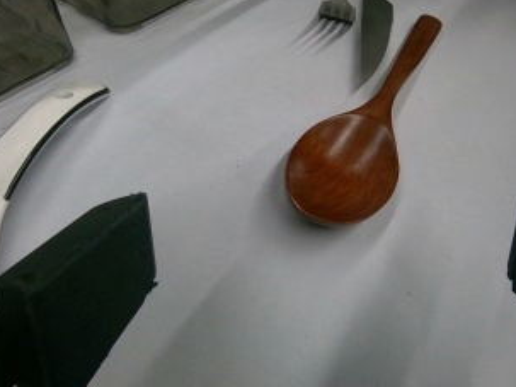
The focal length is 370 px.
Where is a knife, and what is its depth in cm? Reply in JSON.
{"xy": [377, 16], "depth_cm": 23.4}
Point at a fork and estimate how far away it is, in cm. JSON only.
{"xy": [336, 11], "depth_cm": 23.1}
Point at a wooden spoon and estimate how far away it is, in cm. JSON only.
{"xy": [341, 167], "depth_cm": 13.7}
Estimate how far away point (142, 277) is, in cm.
8.2
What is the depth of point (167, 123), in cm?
16.0
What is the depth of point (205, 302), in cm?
11.8
